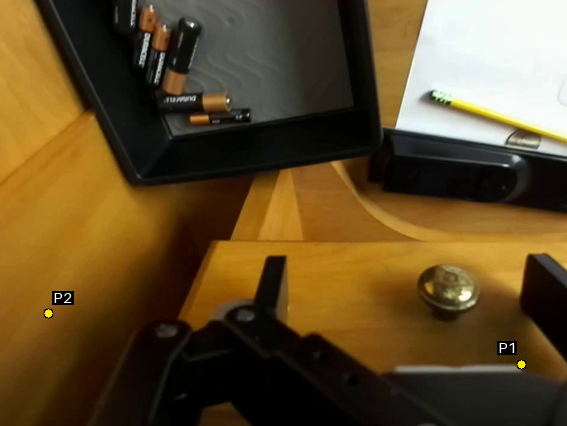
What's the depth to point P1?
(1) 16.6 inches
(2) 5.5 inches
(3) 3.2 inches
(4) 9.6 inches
(2)
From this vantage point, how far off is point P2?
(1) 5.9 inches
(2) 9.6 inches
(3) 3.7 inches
(2)
